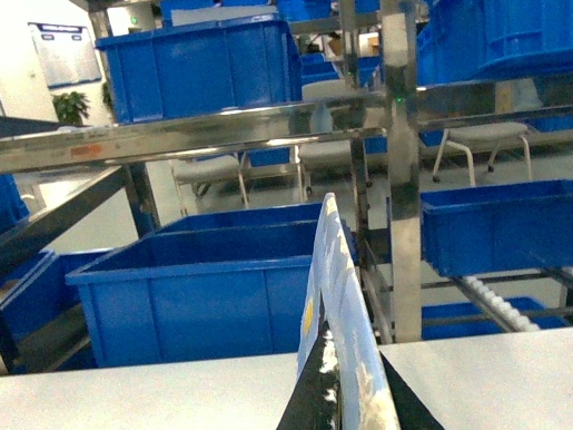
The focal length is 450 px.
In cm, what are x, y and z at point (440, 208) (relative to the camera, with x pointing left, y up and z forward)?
(-34.9, 1.4, 101.5)

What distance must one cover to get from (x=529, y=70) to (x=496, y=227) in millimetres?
570

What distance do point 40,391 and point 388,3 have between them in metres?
0.690

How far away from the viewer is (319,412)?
6.8cm

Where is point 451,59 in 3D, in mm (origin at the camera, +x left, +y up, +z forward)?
(-239, 226, 656)

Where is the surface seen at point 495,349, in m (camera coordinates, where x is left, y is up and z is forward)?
(-0.285, -0.183, 0.596)

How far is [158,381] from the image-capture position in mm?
628

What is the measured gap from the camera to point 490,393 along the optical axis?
52.7cm

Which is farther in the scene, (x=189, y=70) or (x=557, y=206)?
(x=557, y=206)

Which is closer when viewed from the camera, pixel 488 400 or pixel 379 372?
pixel 379 372

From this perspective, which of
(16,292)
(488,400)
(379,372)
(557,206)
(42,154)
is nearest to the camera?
(379,372)

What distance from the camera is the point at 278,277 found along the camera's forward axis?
701mm

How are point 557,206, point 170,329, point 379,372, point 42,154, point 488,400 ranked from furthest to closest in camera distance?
point 557,206 → point 170,329 → point 42,154 → point 488,400 → point 379,372

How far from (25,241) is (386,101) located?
0.751 m

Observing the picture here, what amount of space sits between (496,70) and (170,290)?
1.832ft

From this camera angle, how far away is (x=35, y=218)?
3.109 ft

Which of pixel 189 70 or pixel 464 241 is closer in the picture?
pixel 189 70

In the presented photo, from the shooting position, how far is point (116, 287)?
728 millimetres

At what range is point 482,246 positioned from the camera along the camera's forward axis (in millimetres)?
1034

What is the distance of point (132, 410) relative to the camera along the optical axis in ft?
1.926

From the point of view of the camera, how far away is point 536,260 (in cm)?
103.5

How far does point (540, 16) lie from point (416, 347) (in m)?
0.435

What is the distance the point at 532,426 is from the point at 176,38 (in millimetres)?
795
